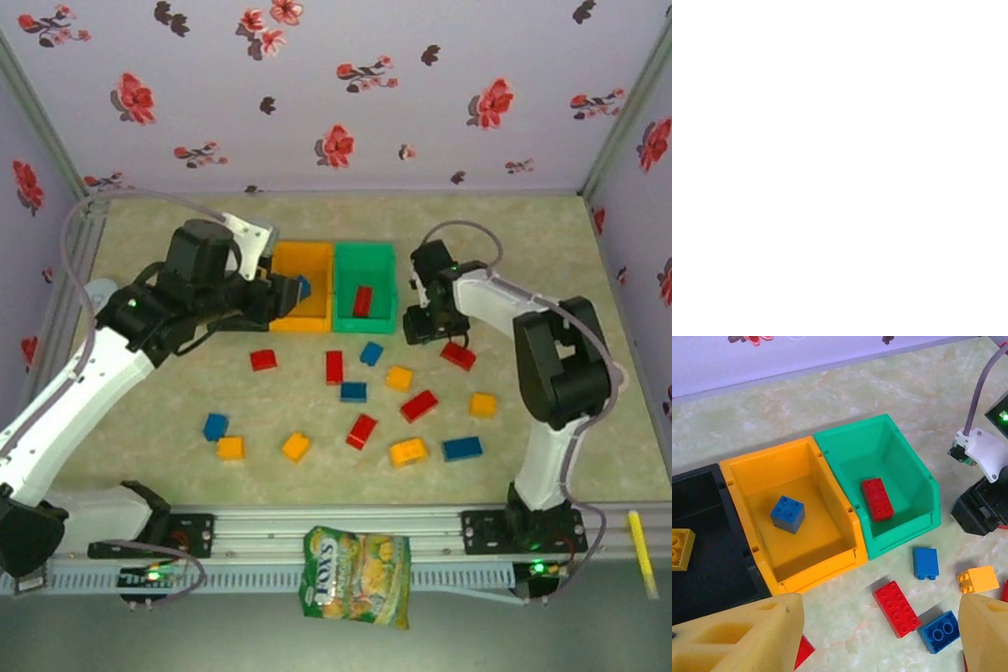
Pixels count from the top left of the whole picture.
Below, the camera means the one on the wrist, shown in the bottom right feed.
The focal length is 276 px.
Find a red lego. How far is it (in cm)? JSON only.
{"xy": [876, 499], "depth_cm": 40.9}
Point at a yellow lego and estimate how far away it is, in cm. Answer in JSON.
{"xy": [673, 548], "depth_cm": 32.9}
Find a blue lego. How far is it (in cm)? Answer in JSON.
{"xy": [787, 513], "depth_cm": 35.4}
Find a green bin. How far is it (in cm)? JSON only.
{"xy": [916, 521], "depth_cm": 38.1}
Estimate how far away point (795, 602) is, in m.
0.085
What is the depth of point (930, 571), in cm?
38.2
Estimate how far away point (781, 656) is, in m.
0.075
